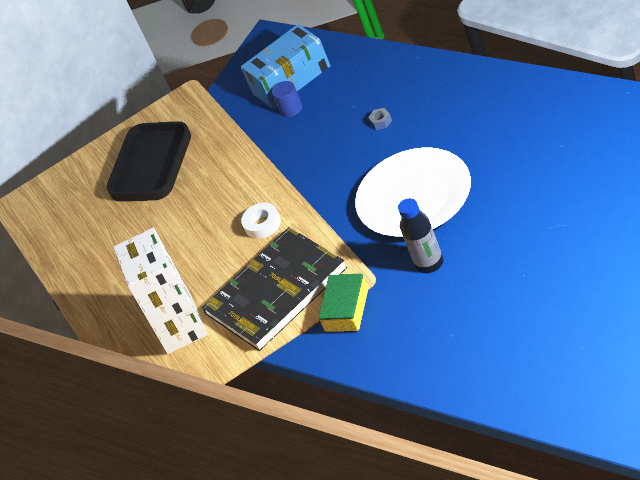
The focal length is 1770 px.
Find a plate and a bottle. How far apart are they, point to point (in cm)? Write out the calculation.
Plate: at (414, 179), depth ≈ 285.2 cm
Bottle: at (419, 237), depth ≈ 265.6 cm
Gap across the image ≈ 9.4 cm
Depth gap = 285.2 - 265.6 = 19.6 cm
Straight-line distance = √(gap across the image² + depth gap²) = √(9.4² + 19.6²) = 21.7 cm
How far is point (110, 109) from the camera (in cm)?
347.3
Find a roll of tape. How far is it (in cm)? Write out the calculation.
Pixel: (257, 214)
Edge pixels: (244, 227), (277, 213)
Size in the image = √((277 - 244)² + (227 - 213)²) = 36 px
Physical size ≈ 5.9 cm
Distance = focal length · physical size / size in the image = 1770 · 5.9 / 36 = 290.1 cm
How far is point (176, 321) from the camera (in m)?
2.720
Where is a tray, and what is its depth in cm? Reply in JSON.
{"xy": [149, 161], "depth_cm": 307.0}
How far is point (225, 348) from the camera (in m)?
2.733
